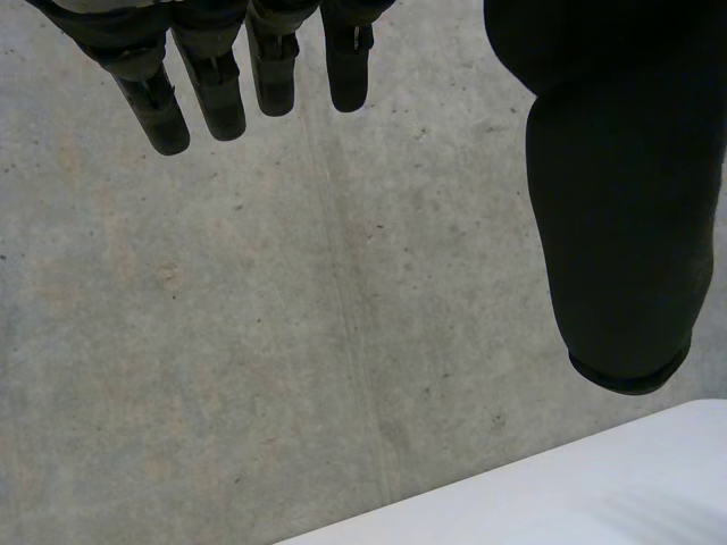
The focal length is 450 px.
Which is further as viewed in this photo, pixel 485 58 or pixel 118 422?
pixel 485 58

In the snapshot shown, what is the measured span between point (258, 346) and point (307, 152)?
30.8cm

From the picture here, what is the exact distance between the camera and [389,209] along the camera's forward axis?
0.724 meters

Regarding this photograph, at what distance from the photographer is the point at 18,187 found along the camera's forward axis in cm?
59.5

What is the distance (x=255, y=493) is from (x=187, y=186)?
1.494ft

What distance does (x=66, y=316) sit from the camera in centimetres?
59.7

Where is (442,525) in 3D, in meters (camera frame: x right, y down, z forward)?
(0.104, 0.334, 0.594)

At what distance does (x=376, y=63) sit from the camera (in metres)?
0.739

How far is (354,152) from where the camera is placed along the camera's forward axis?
71.8 cm

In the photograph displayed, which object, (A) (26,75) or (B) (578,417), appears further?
(B) (578,417)

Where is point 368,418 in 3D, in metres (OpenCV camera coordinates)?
(0.006, 0.220, 0.688)

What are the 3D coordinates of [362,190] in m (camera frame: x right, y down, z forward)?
(-0.003, -0.138, 0.716)

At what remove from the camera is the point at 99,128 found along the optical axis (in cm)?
62.5

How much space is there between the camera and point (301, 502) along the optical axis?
653mm

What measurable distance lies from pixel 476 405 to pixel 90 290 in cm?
60.7

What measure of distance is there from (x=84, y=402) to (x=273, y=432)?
25.6 cm

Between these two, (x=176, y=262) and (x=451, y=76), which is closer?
(x=176, y=262)

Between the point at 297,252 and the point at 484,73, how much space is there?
0.466m

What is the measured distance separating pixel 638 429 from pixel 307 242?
2.122 feet

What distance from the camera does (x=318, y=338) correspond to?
679 mm

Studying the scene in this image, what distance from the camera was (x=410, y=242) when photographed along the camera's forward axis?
0.729m
